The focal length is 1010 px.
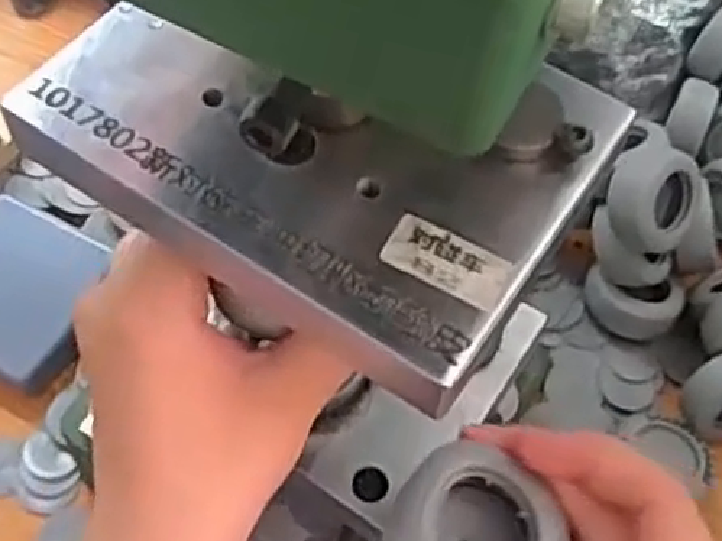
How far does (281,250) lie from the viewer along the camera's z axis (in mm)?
233

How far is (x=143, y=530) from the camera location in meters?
0.28

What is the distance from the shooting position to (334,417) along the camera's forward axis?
33.7 centimetres

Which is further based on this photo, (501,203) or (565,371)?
(565,371)

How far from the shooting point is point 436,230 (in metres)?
0.24

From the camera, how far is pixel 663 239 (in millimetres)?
470

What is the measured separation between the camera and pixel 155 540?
0.903 feet

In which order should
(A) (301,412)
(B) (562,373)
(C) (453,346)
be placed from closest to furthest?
(C) (453,346) < (A) (301,412) < (B) (562,373)

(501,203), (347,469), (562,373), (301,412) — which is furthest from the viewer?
(562,373)

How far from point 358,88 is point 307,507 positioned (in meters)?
0.24

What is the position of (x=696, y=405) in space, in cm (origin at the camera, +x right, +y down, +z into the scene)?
(15.5, 6.2, 47.5)

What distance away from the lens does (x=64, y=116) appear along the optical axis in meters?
0.25

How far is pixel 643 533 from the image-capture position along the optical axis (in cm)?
25.8

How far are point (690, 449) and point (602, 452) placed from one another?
226 millimetres

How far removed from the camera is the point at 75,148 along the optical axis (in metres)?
0.24

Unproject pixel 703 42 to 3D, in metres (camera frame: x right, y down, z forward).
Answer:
(0.187, -0.124, 0.544)

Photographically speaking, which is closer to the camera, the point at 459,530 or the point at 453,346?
the point at 453,346

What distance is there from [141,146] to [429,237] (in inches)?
2.90

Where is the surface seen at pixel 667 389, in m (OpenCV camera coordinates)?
(0.150, 0.058, 0.500)

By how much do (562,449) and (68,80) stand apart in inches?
6.31

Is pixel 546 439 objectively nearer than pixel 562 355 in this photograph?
Yes

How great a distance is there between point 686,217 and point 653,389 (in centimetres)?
8.8
